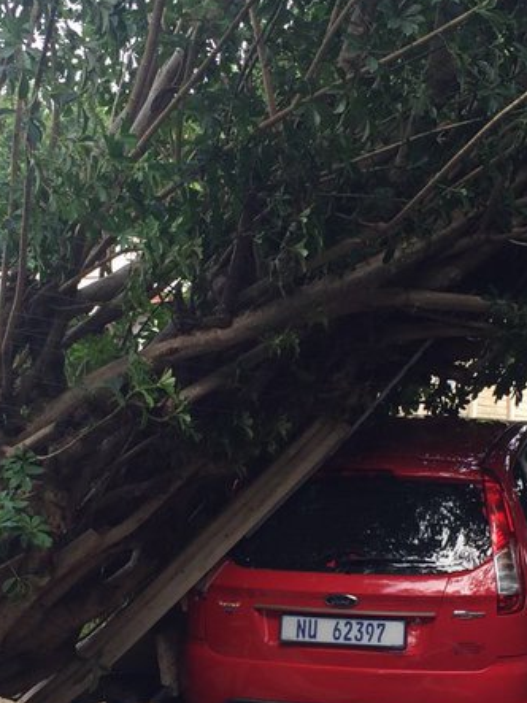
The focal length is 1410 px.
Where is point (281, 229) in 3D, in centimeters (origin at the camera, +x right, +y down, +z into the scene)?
(8, -54, 631)

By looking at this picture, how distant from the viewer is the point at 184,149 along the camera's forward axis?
6.25 m

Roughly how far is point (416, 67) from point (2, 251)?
6.65 ft

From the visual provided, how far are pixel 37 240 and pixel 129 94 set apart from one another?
92cm

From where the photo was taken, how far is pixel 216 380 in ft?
21.6

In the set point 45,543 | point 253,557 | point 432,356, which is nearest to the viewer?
point 45,543

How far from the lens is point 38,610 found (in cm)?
661

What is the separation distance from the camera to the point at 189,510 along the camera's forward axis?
7.58 m

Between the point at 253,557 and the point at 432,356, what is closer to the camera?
the point at 253,557

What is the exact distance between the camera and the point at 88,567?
21.8 feet

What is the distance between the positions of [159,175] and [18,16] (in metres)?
0.87

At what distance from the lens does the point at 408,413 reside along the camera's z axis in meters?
9.52

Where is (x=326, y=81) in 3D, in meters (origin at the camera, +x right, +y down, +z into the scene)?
(0.26, -1.12, 5.98)

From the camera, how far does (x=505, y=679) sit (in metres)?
6.63

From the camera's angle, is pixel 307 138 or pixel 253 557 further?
pixel 253 557

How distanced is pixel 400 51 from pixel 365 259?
3.52ft

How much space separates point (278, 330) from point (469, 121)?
1.28m

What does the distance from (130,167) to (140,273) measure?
49cm

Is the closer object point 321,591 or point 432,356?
point 321,591

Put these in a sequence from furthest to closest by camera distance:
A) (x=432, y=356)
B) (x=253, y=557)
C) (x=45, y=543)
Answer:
(x=432, y=356), (x=253, y=557), (x=45, y=543)

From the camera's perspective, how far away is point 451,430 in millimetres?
7898

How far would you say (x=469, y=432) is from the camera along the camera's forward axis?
7830 mm

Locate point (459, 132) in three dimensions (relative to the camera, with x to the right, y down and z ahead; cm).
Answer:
(87, -97, 632)
